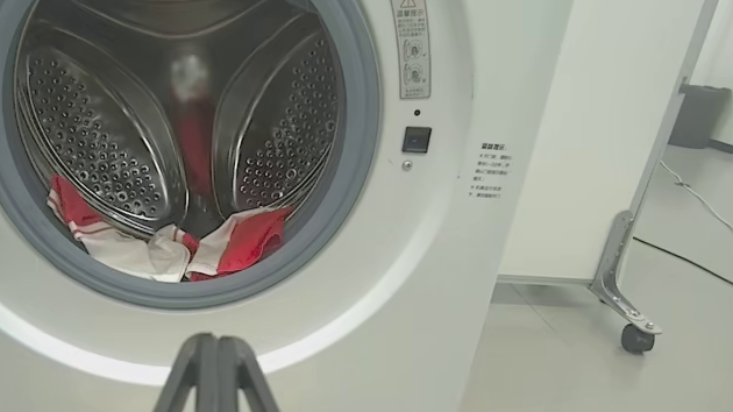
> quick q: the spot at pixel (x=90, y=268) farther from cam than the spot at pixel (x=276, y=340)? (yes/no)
No
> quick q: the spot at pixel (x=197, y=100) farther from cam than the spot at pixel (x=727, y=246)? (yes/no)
No
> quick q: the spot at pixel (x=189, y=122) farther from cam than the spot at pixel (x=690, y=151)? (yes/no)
No
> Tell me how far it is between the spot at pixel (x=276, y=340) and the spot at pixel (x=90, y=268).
7.1 in
